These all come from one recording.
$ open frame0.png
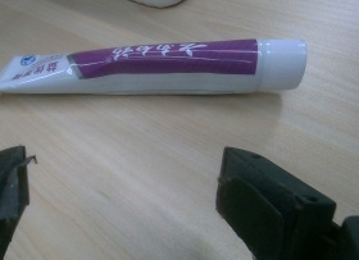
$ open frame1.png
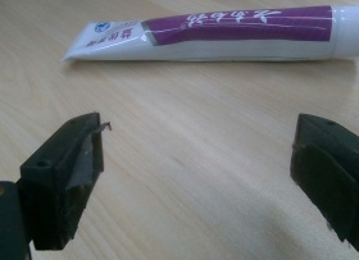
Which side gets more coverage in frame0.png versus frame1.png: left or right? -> right
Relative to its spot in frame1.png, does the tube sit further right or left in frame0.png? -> left
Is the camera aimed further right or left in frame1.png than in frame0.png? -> left
